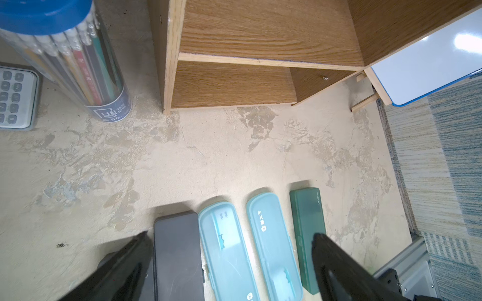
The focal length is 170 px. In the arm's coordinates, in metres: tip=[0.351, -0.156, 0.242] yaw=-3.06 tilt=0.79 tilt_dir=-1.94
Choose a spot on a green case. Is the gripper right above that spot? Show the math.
Green case: pixel (307, 210)
Spot straight below the gripper: (182, 205)
Offset right in the picture: about 0.263 m
Offset up in the picture: about -0.020 m
Picture right, in the arm's axes = (cos(yaw), sin(yaw)) = (cos(-3.06), sin(-3.06)) = (-0.997, -0.082)
Picture up, in the arm's axes = (-sin(yaw), cos(yaw)) = (0.082, -0.997)
Move = offset right * picture right + offset up * picture up = 0.263 * (-0.997, -0.082) + (-0.020) * (0.082, -0.997) = (-0.264, -0.002) m
Target = tip + move = (0.351, -0.156) + (-0.264, -0.002) = (0.087, -0.158) m
Length of the move = sqrt((-0.264)^2 + (-0.002)^2) = 0.264 m
Lined up (within 0.02 m)? 0.264 >= 0.02, so no
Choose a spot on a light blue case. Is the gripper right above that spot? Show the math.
Light blue case: pixel (265, 213)
Spot straight below the gripper: (182, 205)
Offset right in the picture: about 0.159 m
Offset up in the picture: about -0.020 m
Picture right, in the arm's axes = (cos(yaw), sin(yaw)) = (cos(-3.06), sin(-3.06)) = (-0.997, -0.082)
Picture up, in the arm's axes = (-sin(yaw), cos(yaw)) = (0.082, -0.997)
Move = offset right * picture right + offset up * picture up = 0.159 * (-0.997, -0.082) + (-0.020) * (0.082, -0.997) = (-0.160, 0.007) m
Target = tip + move = (0.351, -0.156) + (-0.160, 0.007) = (0.191, -0.149) m
Length of the move = sqrt((-0.160)^2 + 0.007^2) = 0.160 m
Lined up (within 0.02 m)? 0.160 >= 0.02, so no
